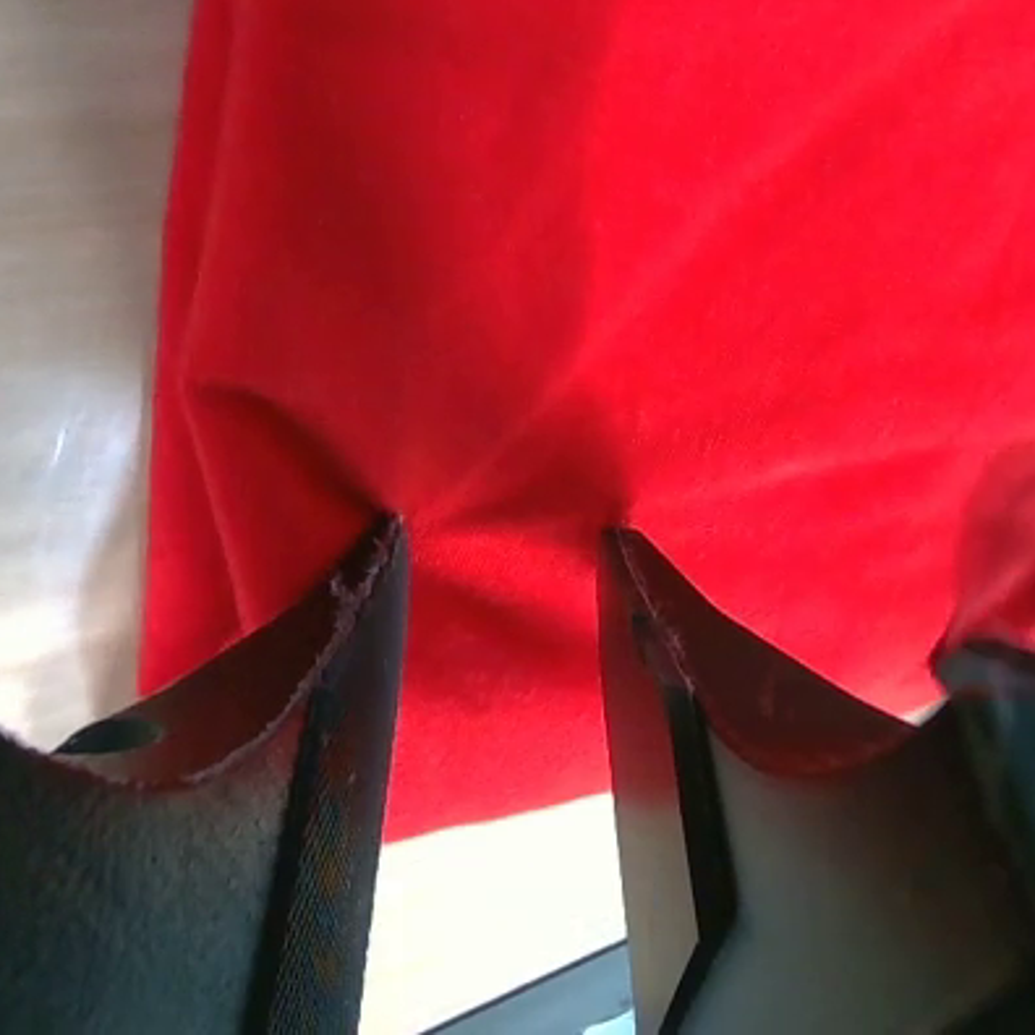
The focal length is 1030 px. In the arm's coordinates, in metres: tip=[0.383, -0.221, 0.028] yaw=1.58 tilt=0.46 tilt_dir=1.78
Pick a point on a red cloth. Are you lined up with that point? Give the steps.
Red cloth: pixel (827, 184)
Going straight down, the gripper lands at: (502, 531)
Gap right in the image ≈ 0.052 m
Gap up in the image ≈ 0.042 m
Image right, in the arm's axes = (cos(yaw), sin(yaw)) = (cos(1.58), sin(1.58)) = (-0.009, 1.000)
Image up, in the arm's axes = (-sin(yaw), cos(yaw)) = (-1.000, -0.009)
Move = gap right * image right + gap up * image up = 0.052 * (-0.009, 1.000) + 0.042 * (-1.000, -0.009) = (-0.042, 0.052) m
Target = tip + move = (0.383, -0.221) + (-0.042, 0.052) = (0.341, -0.169) m
Length of the move = sqrt((-0.042)^2 + 0.052^2) = 0.067 m
Lined up (within 0.02 m)? 0.067 >= 0.02, so no
